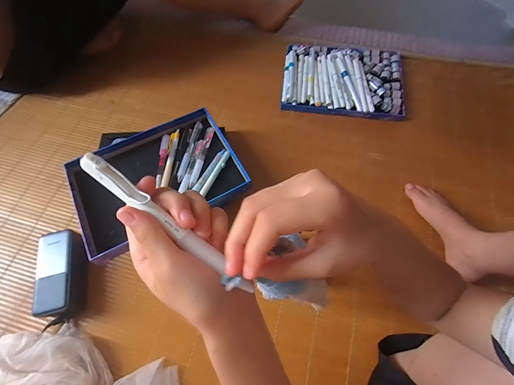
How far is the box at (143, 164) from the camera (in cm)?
45.5
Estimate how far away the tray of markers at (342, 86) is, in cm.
61.0
